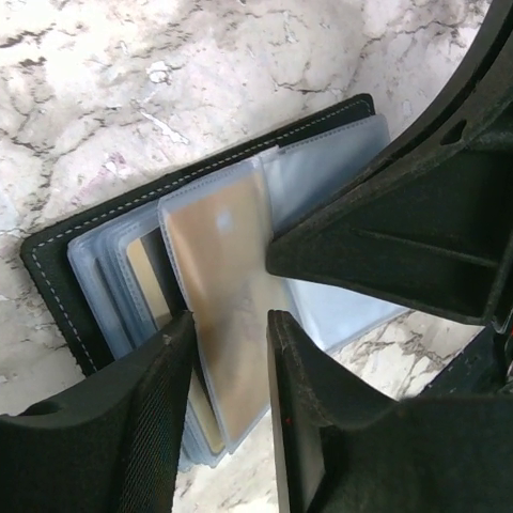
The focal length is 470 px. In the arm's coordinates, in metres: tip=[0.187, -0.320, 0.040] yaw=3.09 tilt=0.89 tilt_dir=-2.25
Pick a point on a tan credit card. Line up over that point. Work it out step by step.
Tan credit card: at (146, 273)
Spot straight below the gripper: (206, 308)
Gap right in the picture ≈ -0.021 m
Gap up in the picture ≈ 0.016 m
Picture right, in the arm's axes = (cos(yaw), sin(yaw)) = (cos(3.09), sin(3.09)) = (-0.999, 0.052)
Picture up, in the arm's axes = (-sin(yaw), cos(yaw)) = (-0.052, -0.999)
Move = gap right × picture right + gap up × picture up = -0.021 × (-0.999, 0.052) + 0.016 × (-0.052, -0.999) = (0.020, -0.017) m
Goal = tip + move = (0.187, -0.320) + (0.020, -0.017) = (0.207, -0.337) m
Length of the move = √(0.020² + (-0.017)²) = 0.026 m
Already lined up (within 0.02 m)? 0.026 ≥ 0.02, so no
